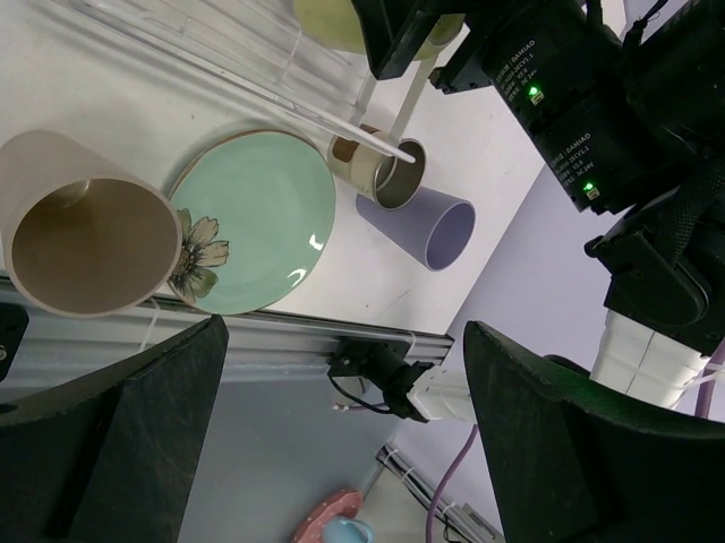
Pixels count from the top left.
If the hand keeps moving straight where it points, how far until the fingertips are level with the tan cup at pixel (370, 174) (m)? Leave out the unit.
0.274
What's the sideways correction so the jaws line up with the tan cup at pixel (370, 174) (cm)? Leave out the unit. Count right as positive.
1.2
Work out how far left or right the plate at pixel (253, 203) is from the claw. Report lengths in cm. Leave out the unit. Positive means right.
-10.5
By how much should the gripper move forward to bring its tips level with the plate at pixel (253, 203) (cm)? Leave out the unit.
25.3
